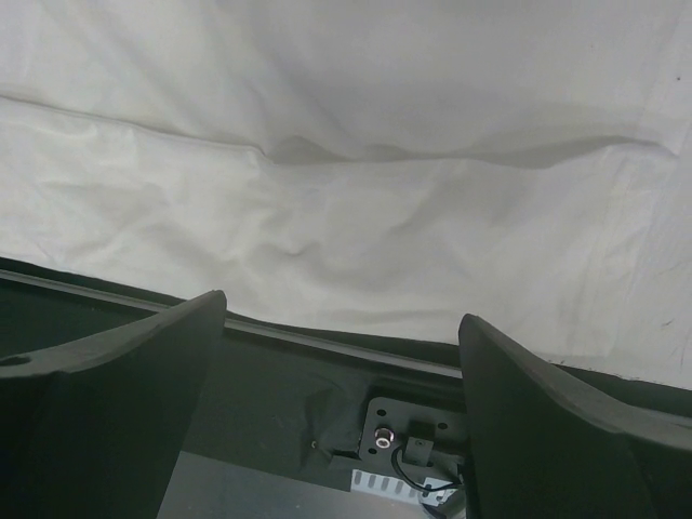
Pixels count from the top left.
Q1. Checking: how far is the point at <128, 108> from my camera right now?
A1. 21.2 centimeters or so.

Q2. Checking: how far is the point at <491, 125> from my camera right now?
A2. 19.0 centimeters or so.

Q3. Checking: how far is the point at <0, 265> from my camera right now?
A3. 27.8 centimeters or so.

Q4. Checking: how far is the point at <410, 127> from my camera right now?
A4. 19.6 centimeters or so.

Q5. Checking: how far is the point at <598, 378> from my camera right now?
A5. 25.0 centimeters or so.

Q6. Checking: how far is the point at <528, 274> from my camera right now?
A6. 22.0 centimeters or so.

